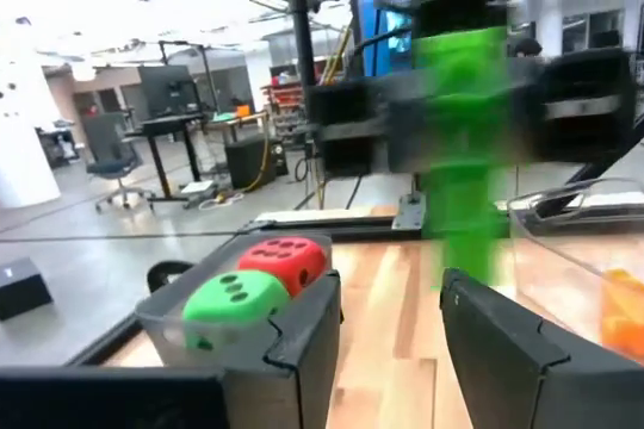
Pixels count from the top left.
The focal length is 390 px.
| claw alignment to the green die located at (243, 293) | 0.116 m to the left, 0.132 m down |
| the green die located at (243, 293) forward offset from fingertips along the tool axis | 0.215 m |
